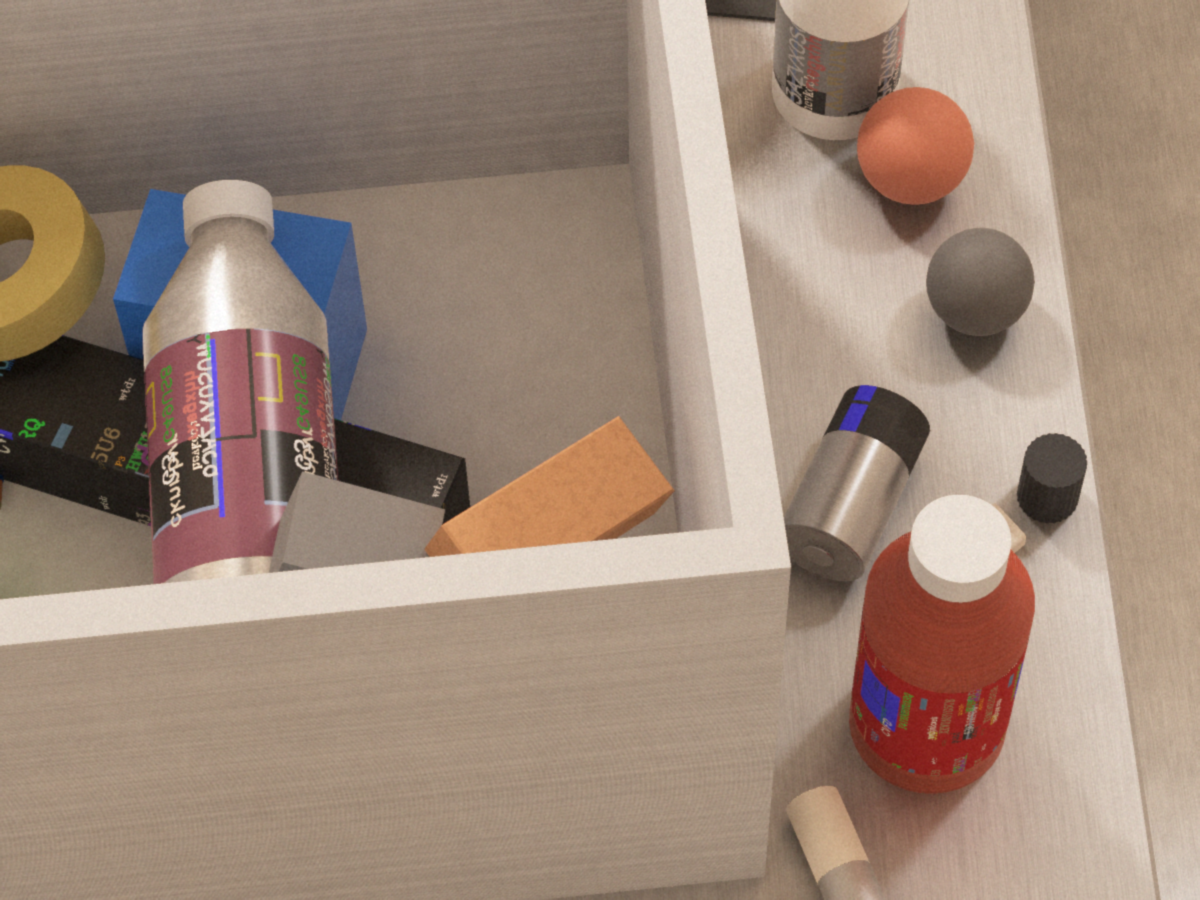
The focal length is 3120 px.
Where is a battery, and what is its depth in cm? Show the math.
Location: (854, 482)
Opposite edges: (811, 571), (895, 393)
Apparent size = sqrt((895 - 811)^2 + (571 - 393)^2) = 197 px
Actual size ≈ 6.8 cm
Distance = focal length * actual size / apparent size = 3120 * 6.8 / 197 = 107.7 cm
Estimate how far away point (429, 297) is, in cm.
113.6
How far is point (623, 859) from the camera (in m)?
1.001
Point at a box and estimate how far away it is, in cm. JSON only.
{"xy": [564, 499], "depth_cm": 94.5}
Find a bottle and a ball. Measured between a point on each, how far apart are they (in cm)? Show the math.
Bottle: at (231, 391), depth ≈ 99.0 cm
Ball: at (980, 281), depth ≈ 109.8 cm
Gap in the image plane ≈ 25.4 cm
Depth gap = 109.8 - 99.0 = 10.8 cm
Total distance = sqrt(gap in the image plane^2 + depth gap^2) = sqrt(25.4^2 + 10.8^2) = 27.6 cm
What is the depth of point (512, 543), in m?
0.933
